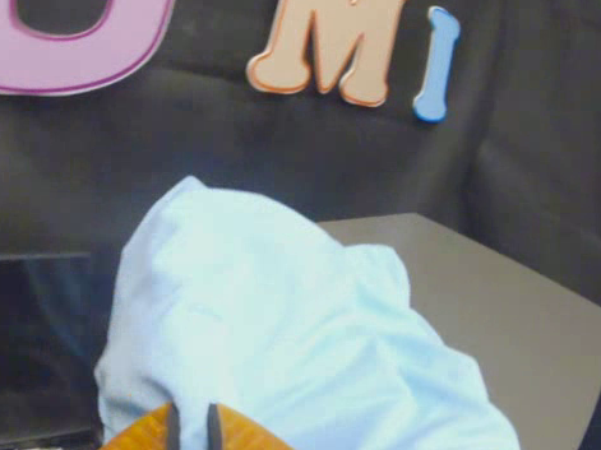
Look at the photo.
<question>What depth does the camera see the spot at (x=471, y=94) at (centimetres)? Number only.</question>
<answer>88.9</answer>
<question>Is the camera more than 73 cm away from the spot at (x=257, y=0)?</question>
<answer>no</answer>
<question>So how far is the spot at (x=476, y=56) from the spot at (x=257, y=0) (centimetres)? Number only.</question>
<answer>63.3</answer>
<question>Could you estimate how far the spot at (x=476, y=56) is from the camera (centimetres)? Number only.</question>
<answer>84.5</answer>
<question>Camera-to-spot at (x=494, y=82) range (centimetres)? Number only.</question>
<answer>95.3</answer>
